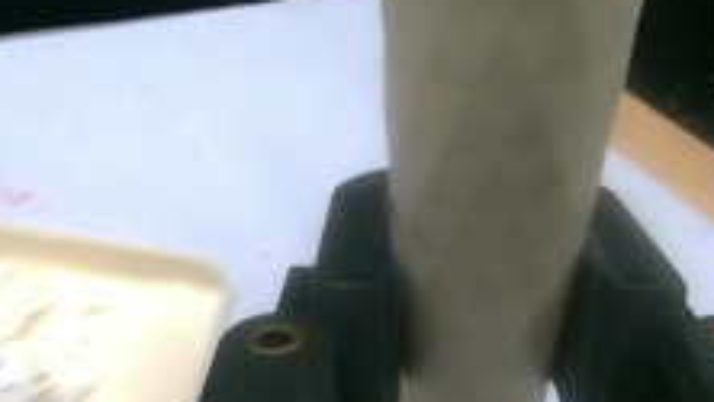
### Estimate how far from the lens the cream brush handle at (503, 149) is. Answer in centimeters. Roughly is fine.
Around 7 cm

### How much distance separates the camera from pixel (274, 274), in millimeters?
Around 266 mm

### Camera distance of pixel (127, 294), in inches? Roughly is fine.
Around 10 in

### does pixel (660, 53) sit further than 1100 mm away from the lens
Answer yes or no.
Yes

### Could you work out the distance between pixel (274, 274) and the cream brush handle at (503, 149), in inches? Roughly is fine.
Around 8 in

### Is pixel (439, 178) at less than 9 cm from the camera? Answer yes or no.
Yes

